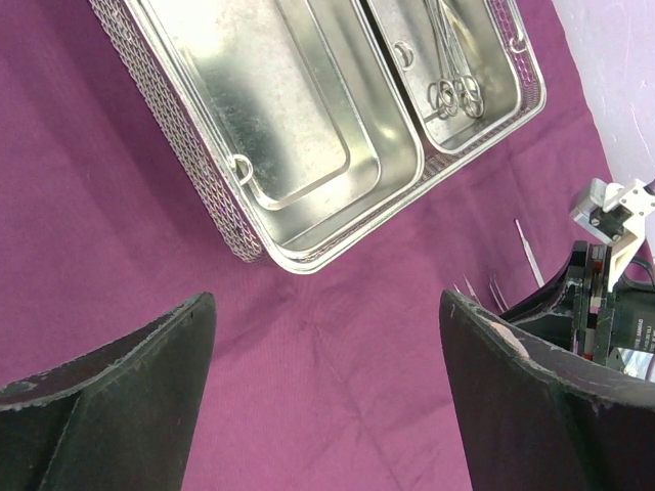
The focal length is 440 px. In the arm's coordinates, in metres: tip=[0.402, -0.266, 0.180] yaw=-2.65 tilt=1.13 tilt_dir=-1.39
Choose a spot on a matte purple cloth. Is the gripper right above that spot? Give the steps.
Matte purple cloth: at (57, 239)
Going straight down, the gripper lands at: (191, 309)
Error right in the image ≈ -0.077 m
Error up in the image ≈ 0.038 m
Image right, in the arm's axes = (cos(yaw), sin(yaw)) = (cos(-2.65), sin(-2.65)) = (-0.882, -0.472)
Image up, in the arm's axes = (-sin(yaw), cos(yaw)) = (0.472, -0.882)
Move = error right × image right + error up × image up = -0.077 × (-0.882, -0.472) + 0.038 × (0.472, -0.882) = (0.086, 0.003) m
New position = tip + move = (0.402, -0.266) + (0.086, 0.003) = (0.488, -0.263) m
Length of the move = √(0.086² + 0.003²) = 0.086 m
Lined up (within 0.02 m)? 0.086 ≥ 0.02, so no
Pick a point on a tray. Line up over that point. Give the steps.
Tray: at (310, 153)
Going straight down, the gripper lands at: (191, 309)
Error right in the image ≈ 0.083 m
Error up in the image ≈ 0.118 m
Image right, in the arm's axes = (cos(yaw), sin(yaw)) = (cos(-2.65), sin(-2.65)) = (-0.882, -0.472)
Image up, in the arm's axes = (-sin(yaw), cos(yaw)) = (0.472, -0.882)
Move = error right × image right + error up × image up = 0.083 × (-0.882, -0.472) + 0.118 × (0.472, -0.882) = (-0.018, -0.143) m
New position = tip + move = (0.402, -0.266) + (-0.018, -0.143) = (0.384, -0.409) m
Length of the move = √((-0.018)² + (-0.143)²) = 0.144 m
Already lined up (within 0.02 m)? 0.144 ≥ 0.02, so no
